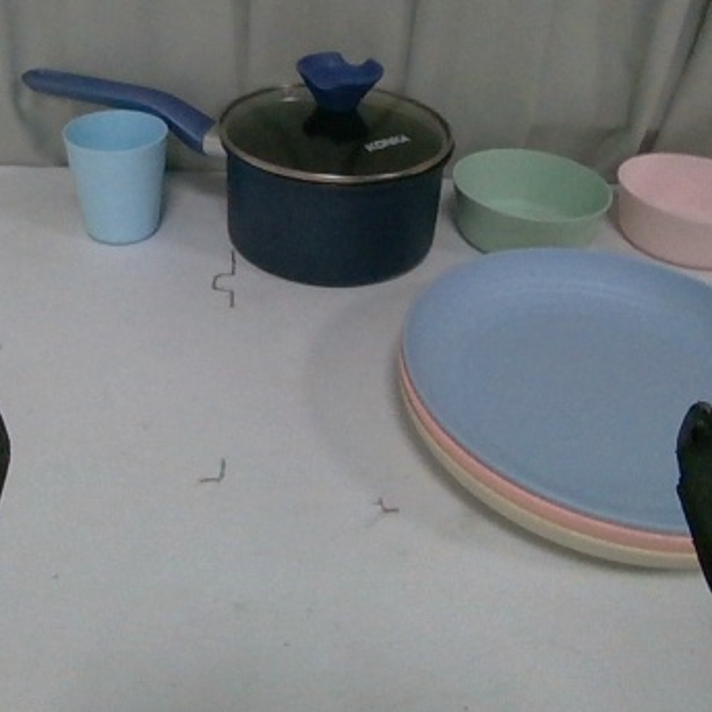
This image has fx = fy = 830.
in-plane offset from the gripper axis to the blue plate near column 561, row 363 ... Right: 18 cm, down: 25 cm
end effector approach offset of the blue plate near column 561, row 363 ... 31 cm
